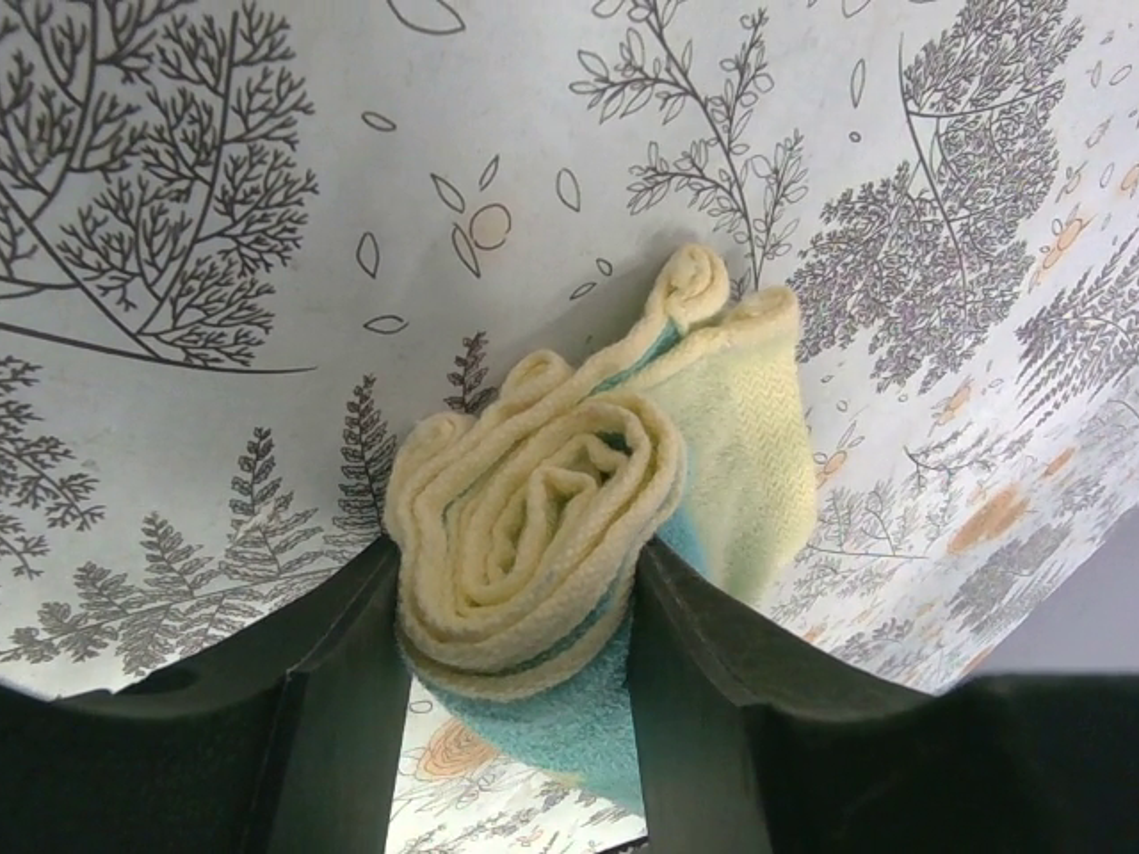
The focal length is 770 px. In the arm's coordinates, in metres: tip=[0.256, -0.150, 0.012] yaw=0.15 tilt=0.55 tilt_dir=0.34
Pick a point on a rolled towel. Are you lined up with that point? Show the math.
Rolled towel: at (540, 516)
Where the gripper would land: (490, 496)
Offset right in the image ≈ -0.003 m
Offset up in the image ≈ 0.021 m (measured in the arm's xy plane; from this camera angle, the point appears below the landing spot)
Image right, in the arm's axes = (cos(yaw), sin(yaw)) = (cos(0.15), sin(0.15)) = (0.989, 0.149)
Image up, in the arm's axes = (-sin(yaw), cos(yaw)) = (-0.149, 0.989)
Move = offset right × image right + offset up × image up = -0.003 × (0.989, 0.149) + 0.021 × (-0.149, 0.989) = (-0.006, 0.020) m
Target = tip + move = (0.256, -0.150) + (-0.006, 0.020) = (0.250, -0.130) m
Distance to move = √((-0.006)² + 0.020²) = 0.021 m
Lined up (within 0.02 m)? 0.021 ≥ 0.02, so no
